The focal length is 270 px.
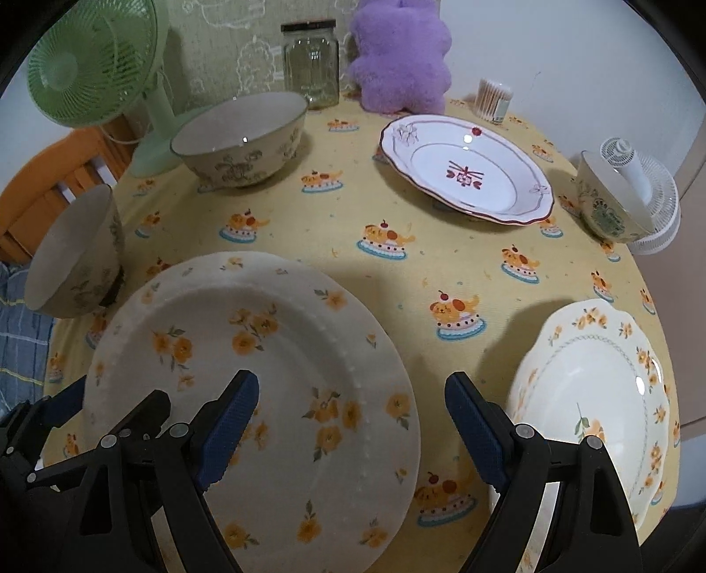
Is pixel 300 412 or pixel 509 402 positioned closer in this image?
pixel 509 402

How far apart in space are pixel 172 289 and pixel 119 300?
9.6 cm

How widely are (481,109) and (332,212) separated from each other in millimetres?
341

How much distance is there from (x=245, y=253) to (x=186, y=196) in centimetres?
15.0

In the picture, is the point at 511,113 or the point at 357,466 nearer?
the point at 357,466

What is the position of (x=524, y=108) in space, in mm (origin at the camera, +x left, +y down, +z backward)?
(-353, -395, -360)

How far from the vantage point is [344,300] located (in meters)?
0.140

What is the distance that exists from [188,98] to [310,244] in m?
0.410

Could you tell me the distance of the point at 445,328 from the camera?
0.168 meters

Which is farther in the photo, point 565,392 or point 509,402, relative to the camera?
point 565,392

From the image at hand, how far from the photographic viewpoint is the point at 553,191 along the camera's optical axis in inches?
9.77

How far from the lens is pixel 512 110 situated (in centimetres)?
36.8

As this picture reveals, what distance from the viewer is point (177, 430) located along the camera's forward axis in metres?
0.067

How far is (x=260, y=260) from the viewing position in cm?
15.1

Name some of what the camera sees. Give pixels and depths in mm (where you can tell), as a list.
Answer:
- small green-patterned bowl (613, 198)
- red-trimmed plate (467, 167): 242 mm
- glass jar (311, 61)
- grey floral bowl (74, 255)
- small white fan (644, 194)
- scalloped orange-flower plate (587, 396)

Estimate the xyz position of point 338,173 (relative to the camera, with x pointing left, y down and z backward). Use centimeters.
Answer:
(1.2, -12.1, -23.6)

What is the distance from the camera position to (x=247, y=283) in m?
0.146

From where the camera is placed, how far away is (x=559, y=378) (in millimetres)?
138
